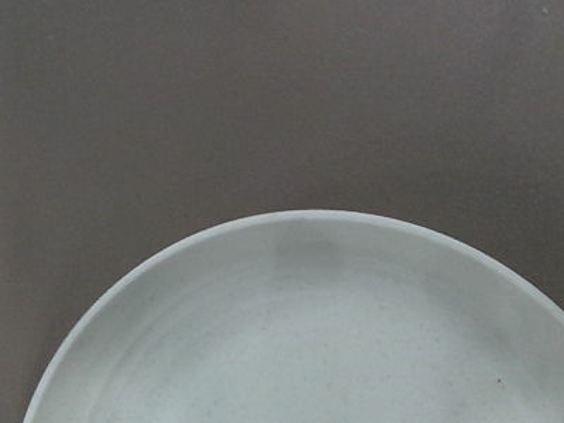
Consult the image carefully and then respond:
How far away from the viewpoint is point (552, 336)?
0.633 feet

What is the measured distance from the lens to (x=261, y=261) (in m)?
0.214

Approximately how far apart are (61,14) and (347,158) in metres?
0.122

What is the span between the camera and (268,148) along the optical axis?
0.756 feet

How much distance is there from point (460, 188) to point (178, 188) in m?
0.098

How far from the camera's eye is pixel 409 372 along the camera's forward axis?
0.701 ft

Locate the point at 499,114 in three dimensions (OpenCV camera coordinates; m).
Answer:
(0.073, -0.032, 0.219)

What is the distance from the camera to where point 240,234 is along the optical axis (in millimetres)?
205

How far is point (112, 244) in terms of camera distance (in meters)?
0.237

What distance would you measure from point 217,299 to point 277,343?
0.082 feet

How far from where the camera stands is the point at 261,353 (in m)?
0.221

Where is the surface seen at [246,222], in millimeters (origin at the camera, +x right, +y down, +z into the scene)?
(-11, 3, 203)

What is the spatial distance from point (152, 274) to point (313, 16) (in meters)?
0.106

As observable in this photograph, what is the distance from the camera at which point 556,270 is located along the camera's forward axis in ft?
0.701

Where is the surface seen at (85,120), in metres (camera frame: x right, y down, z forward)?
(-0.073, -0.034, 0.242)

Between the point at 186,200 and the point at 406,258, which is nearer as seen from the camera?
the point at 406,258

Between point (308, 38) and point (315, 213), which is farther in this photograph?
point (308, 38)

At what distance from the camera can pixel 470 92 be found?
0.725 ft

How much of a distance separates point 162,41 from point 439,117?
0.103 m

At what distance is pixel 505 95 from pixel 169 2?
124 millimetres

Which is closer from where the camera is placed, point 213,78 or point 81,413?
point 81,413
